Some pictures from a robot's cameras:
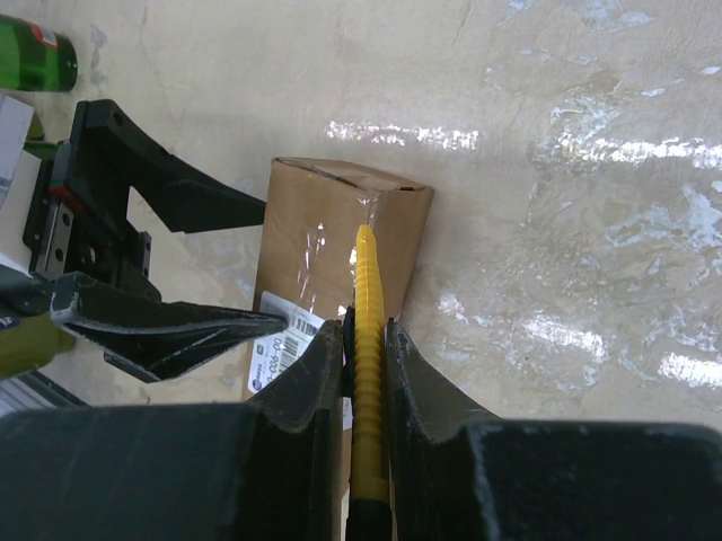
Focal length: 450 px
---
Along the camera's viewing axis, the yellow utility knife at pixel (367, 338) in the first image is 0.128 m out.
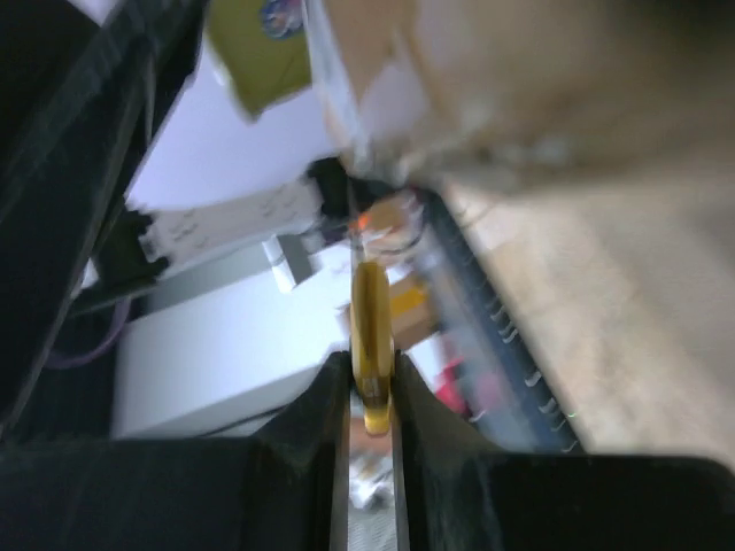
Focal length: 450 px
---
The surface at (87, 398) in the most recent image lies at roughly 2.672 m from the camera.
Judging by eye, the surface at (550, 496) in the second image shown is 0.030 m from the camera.
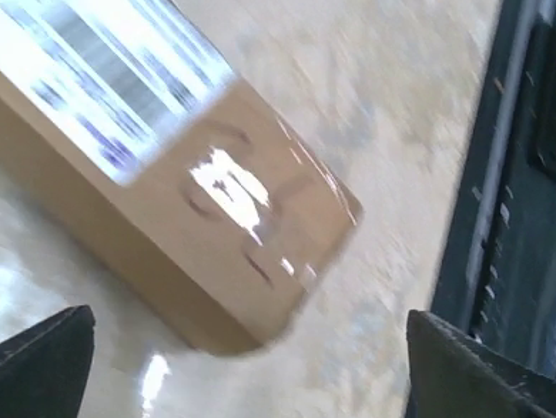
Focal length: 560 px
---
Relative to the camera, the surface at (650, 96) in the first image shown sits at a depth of 0.213 m.
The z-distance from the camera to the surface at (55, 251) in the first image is 0.204 m.
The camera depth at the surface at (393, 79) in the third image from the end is 0.282 m.
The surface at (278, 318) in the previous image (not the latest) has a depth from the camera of 2.624 m.
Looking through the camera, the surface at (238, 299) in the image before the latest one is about 2.719 m away.
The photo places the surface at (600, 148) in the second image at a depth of 0.150 m.
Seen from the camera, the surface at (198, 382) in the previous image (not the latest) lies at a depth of 2.618 m.
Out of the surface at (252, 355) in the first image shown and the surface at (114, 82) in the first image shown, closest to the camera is the surface at (252, 355) in the first image shown.
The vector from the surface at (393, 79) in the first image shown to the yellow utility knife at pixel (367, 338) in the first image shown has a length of 0.212 m.
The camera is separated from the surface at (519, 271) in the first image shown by 0.262 m.
